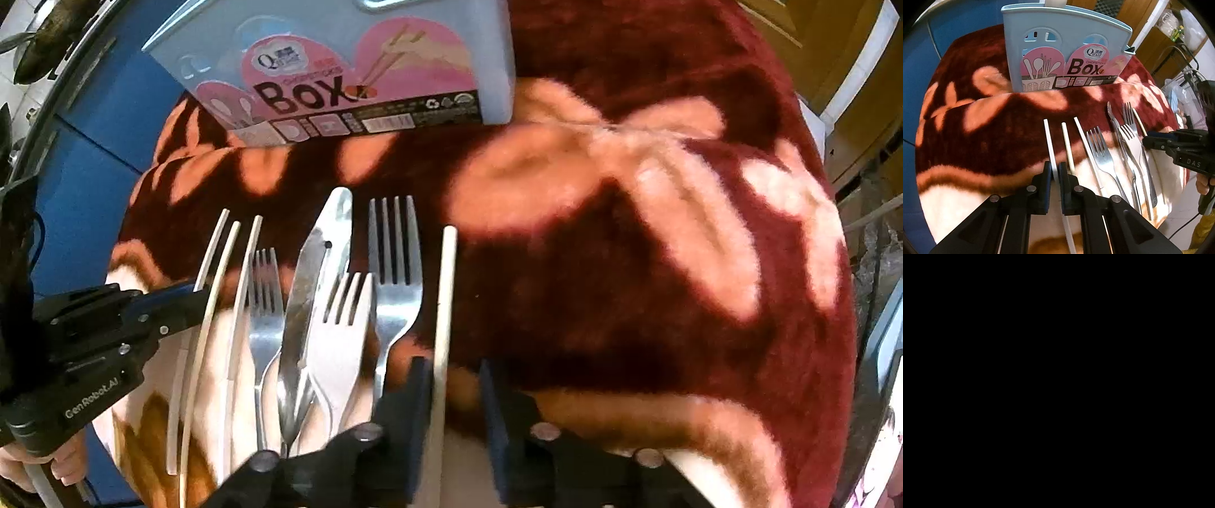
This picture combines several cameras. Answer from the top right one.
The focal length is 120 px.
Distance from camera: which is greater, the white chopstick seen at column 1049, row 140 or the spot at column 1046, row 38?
The white chopstick seen at column 1049, row 140
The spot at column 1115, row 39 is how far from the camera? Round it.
~4in
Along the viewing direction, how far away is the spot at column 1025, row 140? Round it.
~5in
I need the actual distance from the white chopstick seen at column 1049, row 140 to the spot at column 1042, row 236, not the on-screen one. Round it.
~4in
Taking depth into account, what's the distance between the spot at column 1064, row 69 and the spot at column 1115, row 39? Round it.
~3in
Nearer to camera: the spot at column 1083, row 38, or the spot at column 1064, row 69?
The spot at column 1083, row 38
